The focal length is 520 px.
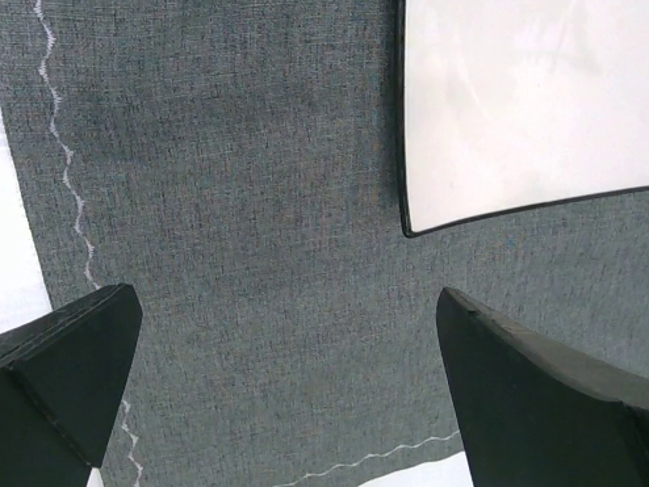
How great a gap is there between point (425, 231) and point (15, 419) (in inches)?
7.60

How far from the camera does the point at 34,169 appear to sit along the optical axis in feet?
0.648

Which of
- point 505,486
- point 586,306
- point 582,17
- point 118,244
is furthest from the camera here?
point 586,306

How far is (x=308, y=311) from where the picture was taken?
0.271m

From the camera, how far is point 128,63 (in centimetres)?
19.3

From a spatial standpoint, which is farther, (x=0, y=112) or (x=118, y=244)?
(x=118, y=244)

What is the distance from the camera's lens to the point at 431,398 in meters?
0.333

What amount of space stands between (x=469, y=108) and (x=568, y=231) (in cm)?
11.6

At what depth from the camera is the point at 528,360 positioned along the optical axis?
0.092m

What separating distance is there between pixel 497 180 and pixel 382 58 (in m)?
0.086

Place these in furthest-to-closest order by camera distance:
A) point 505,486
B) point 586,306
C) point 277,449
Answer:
point 586,306 → point 277,449 → point 505,486

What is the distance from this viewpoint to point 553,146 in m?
0.267

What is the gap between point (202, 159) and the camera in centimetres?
21.8

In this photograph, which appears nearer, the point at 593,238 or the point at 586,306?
the point at 593,238

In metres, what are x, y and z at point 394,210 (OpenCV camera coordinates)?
(0.035, -0.017, 0.262)

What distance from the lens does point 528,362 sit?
0.300 feet

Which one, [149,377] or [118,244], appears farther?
[149,377]

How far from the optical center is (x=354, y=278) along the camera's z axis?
10.71 inches

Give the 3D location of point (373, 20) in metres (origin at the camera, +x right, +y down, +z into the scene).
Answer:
(0.021, -0.095, 0.217)

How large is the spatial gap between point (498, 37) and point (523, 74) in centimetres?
2.3

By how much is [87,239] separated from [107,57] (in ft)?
0.251

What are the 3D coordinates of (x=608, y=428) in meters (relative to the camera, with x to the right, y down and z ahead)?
(0.037, 0.024, 0.068)

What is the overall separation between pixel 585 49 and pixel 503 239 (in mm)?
105
